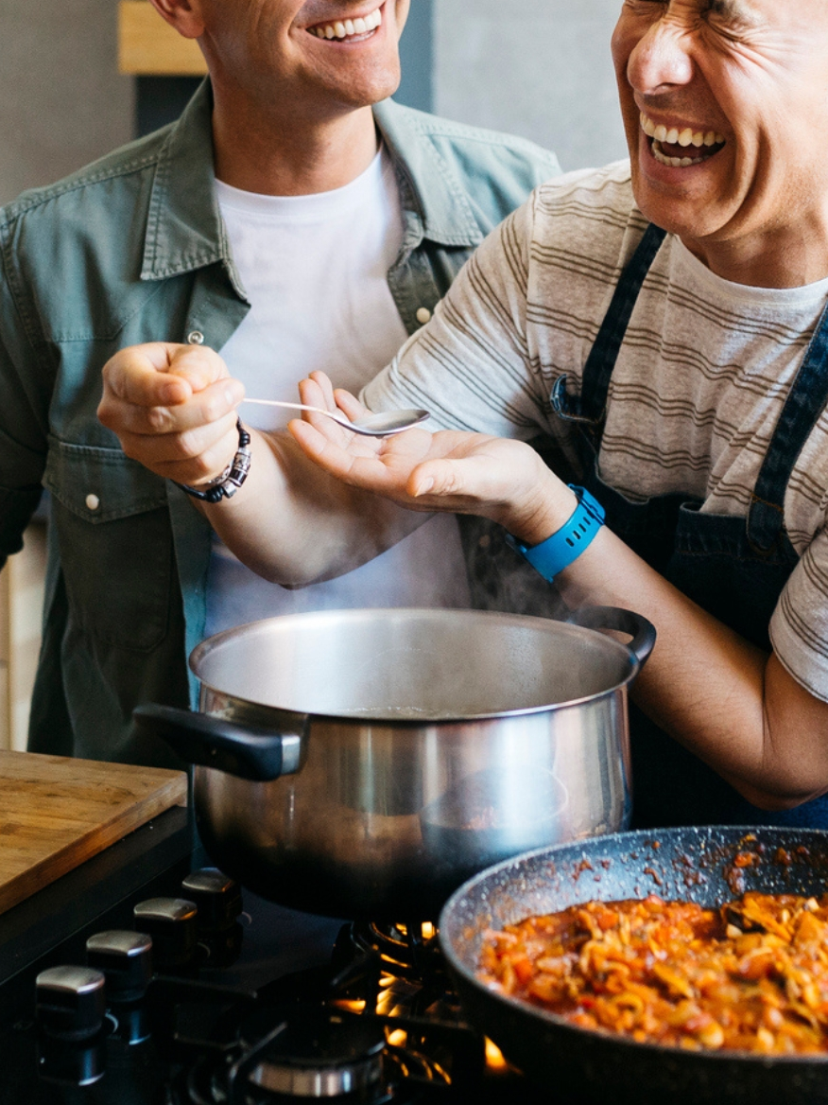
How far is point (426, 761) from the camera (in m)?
1.07
